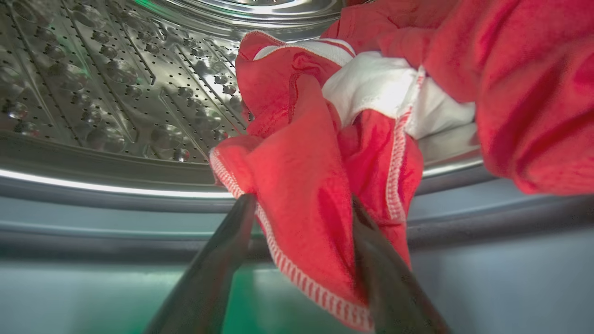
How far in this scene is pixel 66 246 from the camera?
102 mm

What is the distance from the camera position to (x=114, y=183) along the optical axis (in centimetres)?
12.1

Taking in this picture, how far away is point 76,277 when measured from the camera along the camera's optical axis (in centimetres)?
9.9

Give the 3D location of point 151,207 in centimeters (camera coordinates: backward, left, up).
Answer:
(-12.2, 8.1, -1.6)

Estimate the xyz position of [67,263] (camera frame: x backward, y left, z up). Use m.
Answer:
(-0.100, 0.108, -0.040)

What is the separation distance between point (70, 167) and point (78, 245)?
4.5 cm

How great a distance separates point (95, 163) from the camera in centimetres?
12.7

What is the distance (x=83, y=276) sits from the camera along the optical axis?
0.100m

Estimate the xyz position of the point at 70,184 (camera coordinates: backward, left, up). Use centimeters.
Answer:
(-11.2, 11.9, -0.3)

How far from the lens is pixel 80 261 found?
0.336 ft

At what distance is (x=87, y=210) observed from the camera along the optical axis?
0.112 m

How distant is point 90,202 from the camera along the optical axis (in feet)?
0.372

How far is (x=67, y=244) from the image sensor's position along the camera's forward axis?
103 mm
